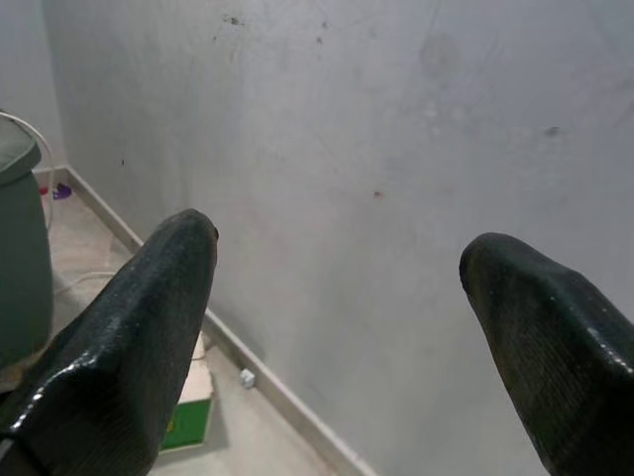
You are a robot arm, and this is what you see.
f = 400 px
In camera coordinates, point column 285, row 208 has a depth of 787 millimetres.
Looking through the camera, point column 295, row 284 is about 828 millimetres away.
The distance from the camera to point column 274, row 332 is 929 millimetres.
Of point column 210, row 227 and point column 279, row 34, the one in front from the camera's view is point column 210, row 227.
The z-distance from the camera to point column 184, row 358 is 80 millimetres.
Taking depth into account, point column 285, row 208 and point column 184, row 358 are 712 millimetres apart.
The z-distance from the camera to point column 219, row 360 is 1076 millimetres.
